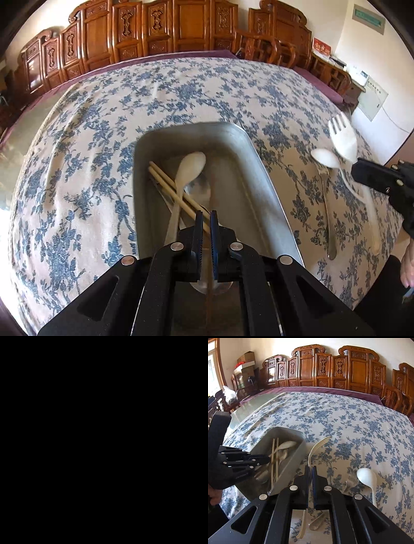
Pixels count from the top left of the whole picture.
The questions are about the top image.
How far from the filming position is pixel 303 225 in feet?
0.561

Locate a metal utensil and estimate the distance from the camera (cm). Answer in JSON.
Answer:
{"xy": [326, 207], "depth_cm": 18.6}

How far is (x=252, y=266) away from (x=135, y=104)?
1.096 feet

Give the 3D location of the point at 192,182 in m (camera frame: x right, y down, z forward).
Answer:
(-0.015, 0.008, 0.174)

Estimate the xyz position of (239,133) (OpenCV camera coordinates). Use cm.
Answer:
(3.7, -4.9, 17.7)

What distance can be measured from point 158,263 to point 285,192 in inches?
7.25

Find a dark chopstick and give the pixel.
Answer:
[209, 297]

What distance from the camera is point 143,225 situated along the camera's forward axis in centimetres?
12.8

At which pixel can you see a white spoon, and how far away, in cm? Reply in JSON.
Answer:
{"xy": [192, 165], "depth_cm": 18.5}

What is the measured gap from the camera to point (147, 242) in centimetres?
12.9

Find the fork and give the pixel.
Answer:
(342, 139)

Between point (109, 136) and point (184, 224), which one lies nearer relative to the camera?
point (184, 224)

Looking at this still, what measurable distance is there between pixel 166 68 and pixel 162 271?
0.517 metres

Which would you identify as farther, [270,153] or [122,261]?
[270,153]

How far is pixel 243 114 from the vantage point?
0.280 metres

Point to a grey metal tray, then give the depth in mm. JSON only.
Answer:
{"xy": [258, 160], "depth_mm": 151}

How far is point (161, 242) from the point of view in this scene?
15.0 cm

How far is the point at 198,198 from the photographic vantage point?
6.81 inches

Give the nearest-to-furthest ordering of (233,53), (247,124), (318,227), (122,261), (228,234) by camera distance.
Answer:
(122,261)
(228,234)
(318,227)
(247,124)
(233,53)

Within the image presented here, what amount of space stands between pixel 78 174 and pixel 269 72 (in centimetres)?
63.5

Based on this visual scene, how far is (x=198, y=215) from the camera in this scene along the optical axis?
0.116m

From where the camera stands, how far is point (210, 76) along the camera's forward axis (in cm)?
37.3
